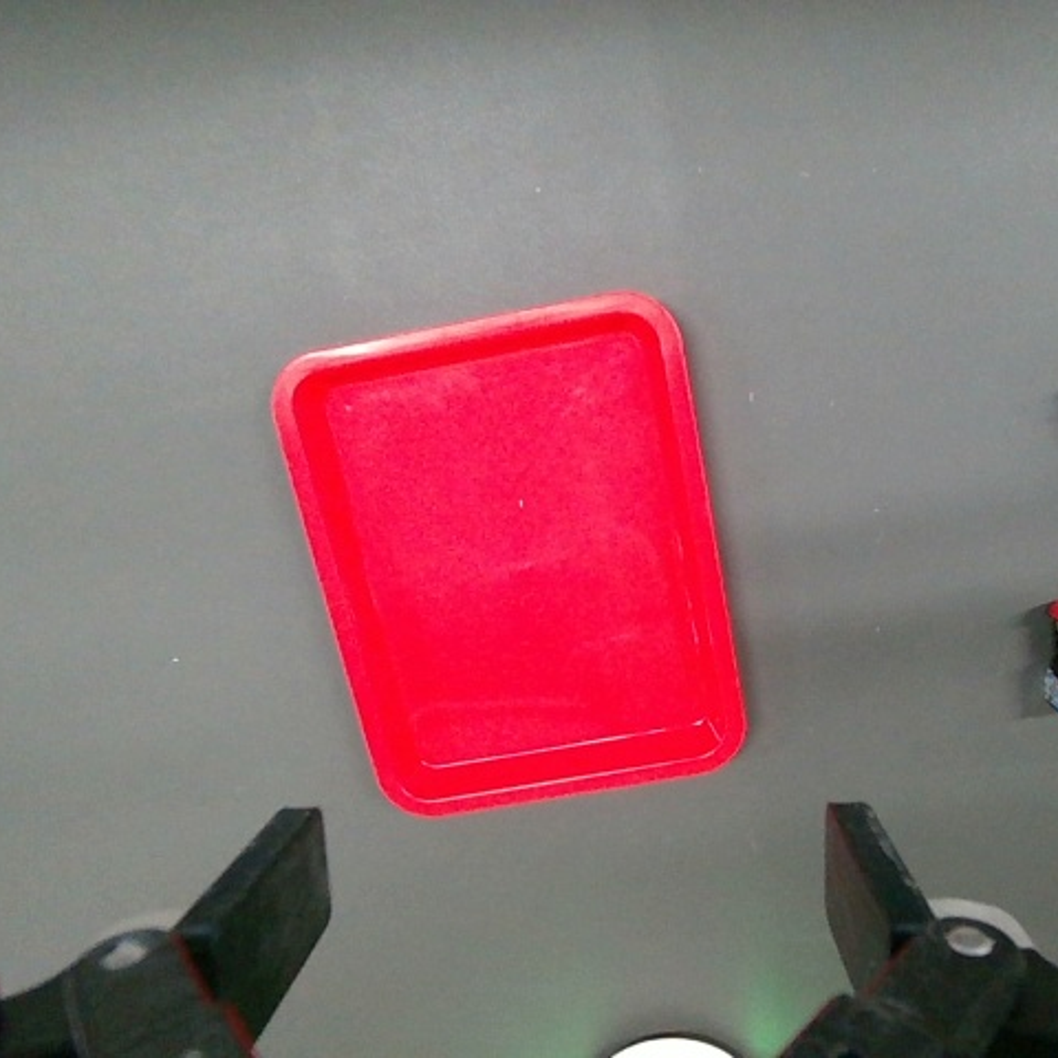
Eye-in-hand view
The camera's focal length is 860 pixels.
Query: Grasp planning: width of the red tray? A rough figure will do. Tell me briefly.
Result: Edge to edge, the red tray spans 11 inches.
